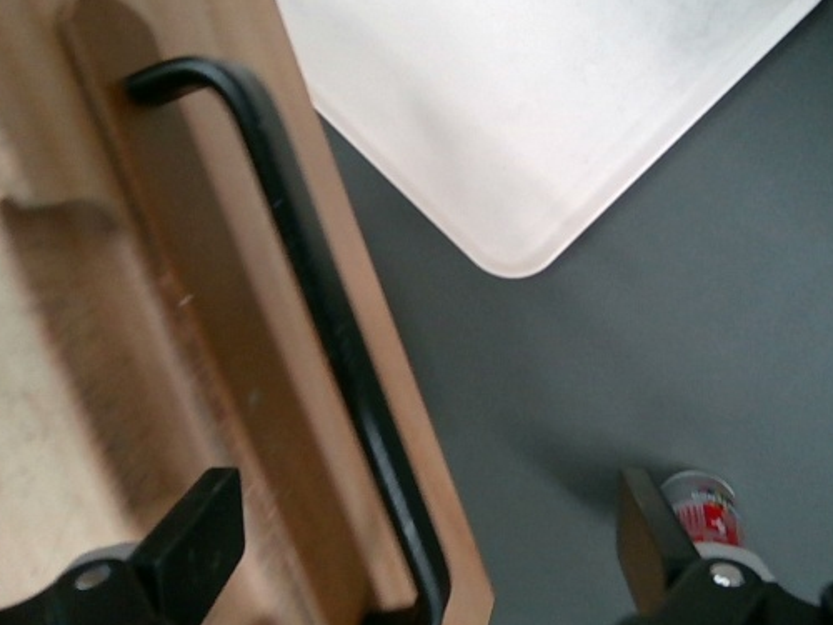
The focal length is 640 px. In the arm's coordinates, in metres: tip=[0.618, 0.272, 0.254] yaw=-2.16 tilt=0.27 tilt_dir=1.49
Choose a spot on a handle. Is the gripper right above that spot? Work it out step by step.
Handle: pixel (324, 329)
Spot straight below the gripper: (547, 238)
Gap right in the image ≈ -0.025 m
Gap up in the image ≈ 0.035 m, after correcting for the viewing angle (in raw pixels, the point is below the landing spot)
Image right, in the arm's axes = (cos(yaw), sin(yaw)) = (cos(-2.16), sin(-2.16)) = (-0.556, -0.831)
Image up, in the arm's axes = (-sin(yaw), cos(yaw)) = (0.831, -0.556)
Move = gap right * image right + gap up * image up = -0.025 * (-0.556, -0.831) + 0.035 * (0.831, -0.556) = (0.043, 0.001) m
New position = tip + move = (0.618, 0.272) + (0.043, 0.001) = (0.661, 0.273) m
Length of the move = sqrt(0.043^2 + 0.001^2) = 0.043 m
Lined up (within 0.02 m)? 0.043 >= 0.02, so no
